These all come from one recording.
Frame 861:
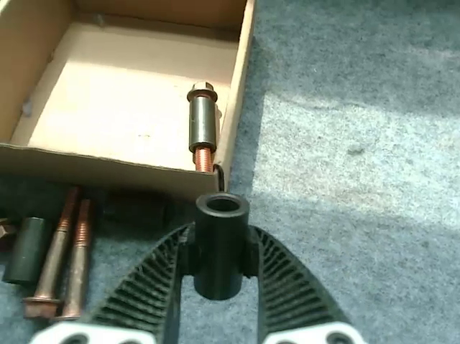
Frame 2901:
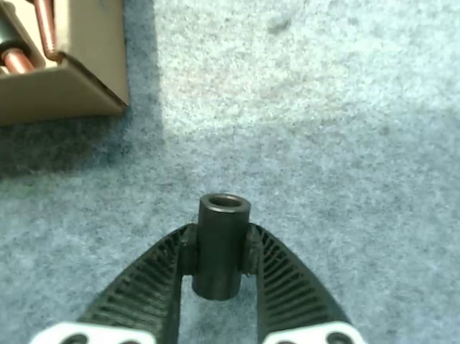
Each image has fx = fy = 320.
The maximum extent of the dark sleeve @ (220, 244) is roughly 3.9 centimetres.
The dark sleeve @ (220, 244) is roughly 1.7 centimetres across.
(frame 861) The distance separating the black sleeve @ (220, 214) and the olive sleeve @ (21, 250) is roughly 13.2 centimetres.
